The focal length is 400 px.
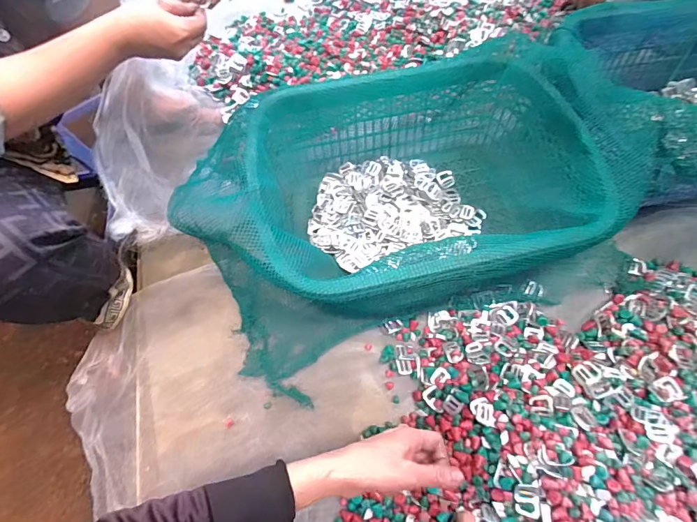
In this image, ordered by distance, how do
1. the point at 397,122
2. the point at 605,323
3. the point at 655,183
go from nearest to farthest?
the point at 655,183, the point at 605,323, the point at 397,122

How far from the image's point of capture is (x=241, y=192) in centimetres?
51.1

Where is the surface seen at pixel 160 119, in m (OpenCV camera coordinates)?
(-0.358, -0.269, 0.759)

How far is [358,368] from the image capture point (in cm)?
56.8

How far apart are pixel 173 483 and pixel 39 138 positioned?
513 millimetres

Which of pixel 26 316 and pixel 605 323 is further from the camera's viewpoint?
pixel 605 323

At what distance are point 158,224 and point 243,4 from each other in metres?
0.726

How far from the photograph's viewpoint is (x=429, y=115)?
0.678 meters

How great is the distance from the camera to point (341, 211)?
0.650 m

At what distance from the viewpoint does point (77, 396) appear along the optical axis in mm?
581

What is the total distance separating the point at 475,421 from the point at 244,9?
3.487ft

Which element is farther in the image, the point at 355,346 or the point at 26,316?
the point at 355,346

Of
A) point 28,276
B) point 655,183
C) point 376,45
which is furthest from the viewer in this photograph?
point 376,45

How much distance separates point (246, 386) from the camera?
0.558m

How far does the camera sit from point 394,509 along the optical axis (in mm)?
483

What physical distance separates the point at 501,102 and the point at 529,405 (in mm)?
477

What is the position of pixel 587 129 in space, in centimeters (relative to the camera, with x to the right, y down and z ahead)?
(33.1, -18.2, 55.2)

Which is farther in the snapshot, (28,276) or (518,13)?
(518,13)

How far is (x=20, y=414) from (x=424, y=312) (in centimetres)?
71.3

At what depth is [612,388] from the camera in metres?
0.495

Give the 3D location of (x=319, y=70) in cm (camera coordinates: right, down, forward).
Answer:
(-6.1, -40.3, 84.2)

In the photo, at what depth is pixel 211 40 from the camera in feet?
3.067

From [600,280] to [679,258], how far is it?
129 mm
